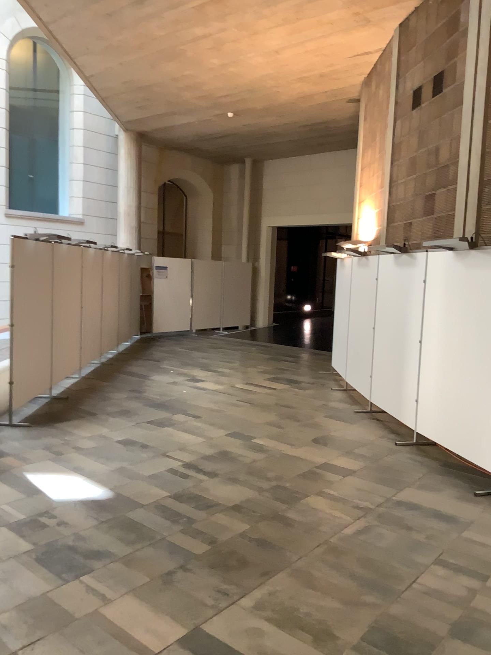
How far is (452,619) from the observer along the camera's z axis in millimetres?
2713

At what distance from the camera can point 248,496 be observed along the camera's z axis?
159 inches

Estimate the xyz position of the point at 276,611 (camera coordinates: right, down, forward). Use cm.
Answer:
(16, 145, 273)

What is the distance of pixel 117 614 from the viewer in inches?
104

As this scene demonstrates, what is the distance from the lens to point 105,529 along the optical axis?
137 inches

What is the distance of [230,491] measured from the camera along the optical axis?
412 centimetres

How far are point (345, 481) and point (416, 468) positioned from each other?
2.55 feet

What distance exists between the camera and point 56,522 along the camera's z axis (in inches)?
139

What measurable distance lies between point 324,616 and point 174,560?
3.00 ft

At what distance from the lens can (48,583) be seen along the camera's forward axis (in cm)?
287

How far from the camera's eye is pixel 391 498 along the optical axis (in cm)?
411

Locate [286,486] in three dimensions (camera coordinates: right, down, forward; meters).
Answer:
(0.33, 1.29, 4.27)

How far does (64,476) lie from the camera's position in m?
4.28

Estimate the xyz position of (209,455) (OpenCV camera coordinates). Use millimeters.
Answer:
(-308, 1196, 4852)
